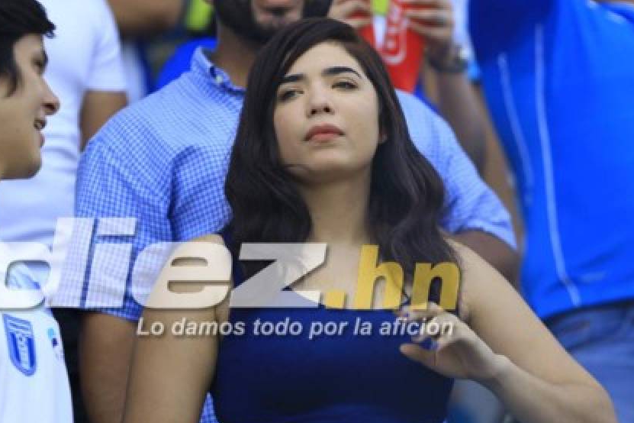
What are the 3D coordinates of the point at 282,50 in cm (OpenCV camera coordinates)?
(-6, -29, 544)

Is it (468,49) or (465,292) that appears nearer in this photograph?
(465,292)

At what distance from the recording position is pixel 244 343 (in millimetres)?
4867

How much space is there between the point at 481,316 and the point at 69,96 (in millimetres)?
2143

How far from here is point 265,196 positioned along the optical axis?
517 centimetres

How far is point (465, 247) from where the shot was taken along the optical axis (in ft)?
17.3

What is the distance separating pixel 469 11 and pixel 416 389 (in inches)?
110

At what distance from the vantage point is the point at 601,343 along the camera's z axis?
268 inches

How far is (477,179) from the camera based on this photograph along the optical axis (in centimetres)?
669

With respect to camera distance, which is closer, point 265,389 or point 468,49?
point 265,389

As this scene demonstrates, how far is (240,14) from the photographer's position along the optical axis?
22.3ft

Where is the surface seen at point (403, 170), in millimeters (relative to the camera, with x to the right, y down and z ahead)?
(152, -72, 5322)

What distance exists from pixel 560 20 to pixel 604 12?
0.74 feet

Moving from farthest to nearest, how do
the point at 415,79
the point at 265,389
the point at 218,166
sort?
the point at 415,79 → the point at 218,166 → the point at 265,389

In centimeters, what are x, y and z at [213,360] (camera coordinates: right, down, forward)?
(-17, 24, 492)

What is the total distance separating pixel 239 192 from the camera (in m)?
5.21

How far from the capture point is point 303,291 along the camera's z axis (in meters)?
4.99

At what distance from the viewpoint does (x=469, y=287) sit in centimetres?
510

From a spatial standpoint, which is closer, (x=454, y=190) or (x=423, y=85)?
(x=454, y=190)

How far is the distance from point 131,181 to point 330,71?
2.76 ft

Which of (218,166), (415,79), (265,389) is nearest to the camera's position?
(265,389)

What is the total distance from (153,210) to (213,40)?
62.6 inches

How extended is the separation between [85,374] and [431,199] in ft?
3.09
